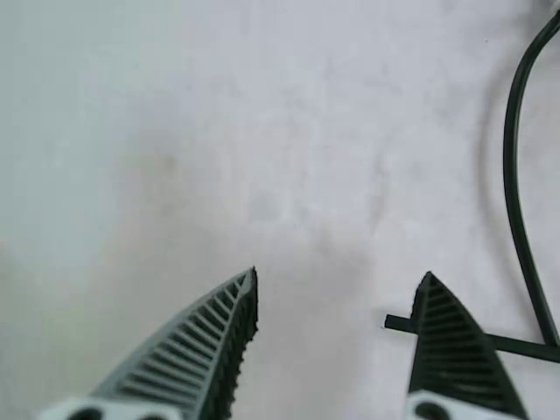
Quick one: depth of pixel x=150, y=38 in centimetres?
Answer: 17.5 centimeters
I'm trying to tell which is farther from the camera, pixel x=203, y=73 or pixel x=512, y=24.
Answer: pixel x=203, y=73
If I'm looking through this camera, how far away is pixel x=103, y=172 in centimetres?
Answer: 17.0 centimeters
